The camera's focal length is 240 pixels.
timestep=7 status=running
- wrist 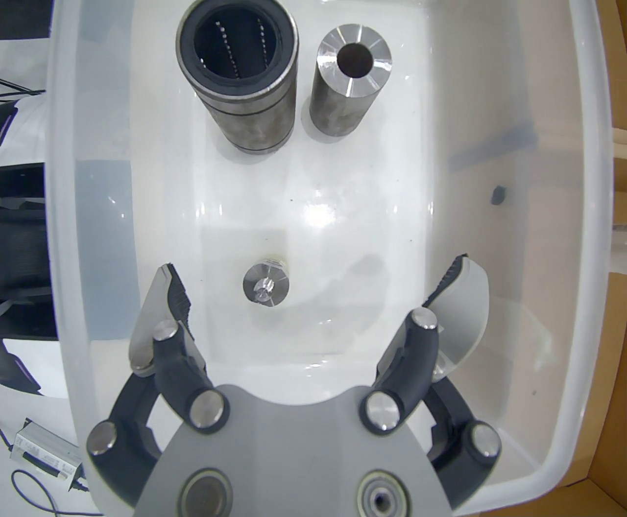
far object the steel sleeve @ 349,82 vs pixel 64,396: pixel 64,396
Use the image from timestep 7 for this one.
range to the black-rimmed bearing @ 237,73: 13 cm
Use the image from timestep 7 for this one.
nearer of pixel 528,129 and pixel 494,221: pixel 528,129
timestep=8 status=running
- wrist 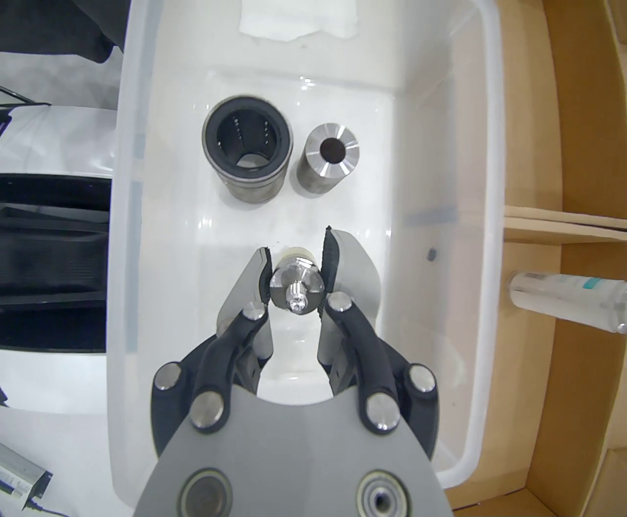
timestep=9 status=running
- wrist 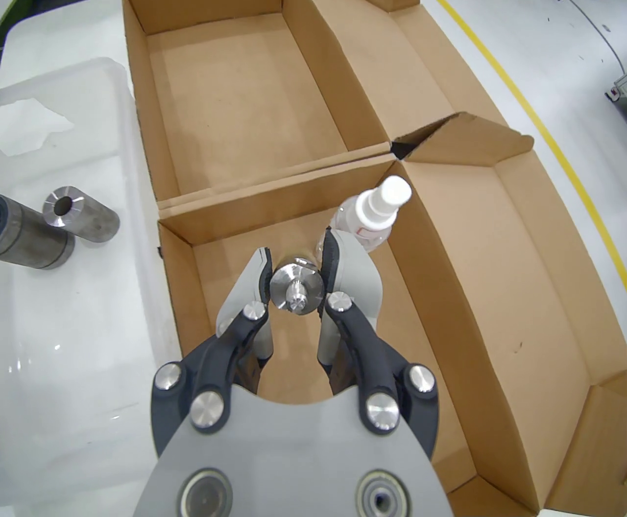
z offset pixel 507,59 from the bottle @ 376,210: 121 cm
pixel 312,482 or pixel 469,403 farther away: pixel 469,403
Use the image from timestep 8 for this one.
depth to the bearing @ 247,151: 19 cm
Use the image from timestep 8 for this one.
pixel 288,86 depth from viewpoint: 20 cm
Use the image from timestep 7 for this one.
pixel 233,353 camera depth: 18 cm
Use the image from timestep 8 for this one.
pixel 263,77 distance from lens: 20 cm
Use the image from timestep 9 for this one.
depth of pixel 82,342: 21 cm
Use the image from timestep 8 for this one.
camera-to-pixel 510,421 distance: 24 cm
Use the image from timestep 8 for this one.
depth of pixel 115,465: 10 cm
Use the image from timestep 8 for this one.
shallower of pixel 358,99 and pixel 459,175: pixel 459,175
